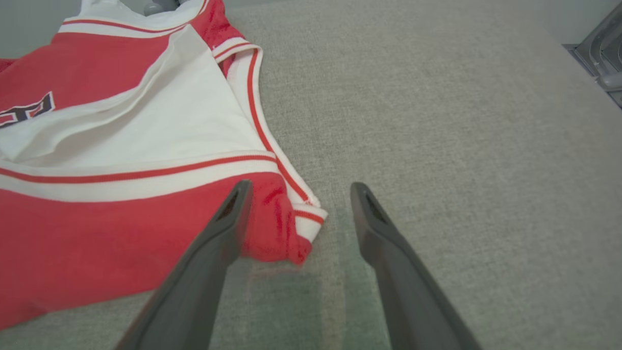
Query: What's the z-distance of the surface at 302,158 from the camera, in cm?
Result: Its depth is about 14.5cm.
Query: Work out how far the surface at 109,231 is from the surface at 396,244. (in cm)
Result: They're about 12.9cm apart.
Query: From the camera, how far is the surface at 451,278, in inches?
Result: 4.7in.
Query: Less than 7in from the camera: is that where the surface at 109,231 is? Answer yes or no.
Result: Yes
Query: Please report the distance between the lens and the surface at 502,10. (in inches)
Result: It's about 9.0in away.
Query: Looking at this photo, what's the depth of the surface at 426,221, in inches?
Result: Estimated at 5.1in.
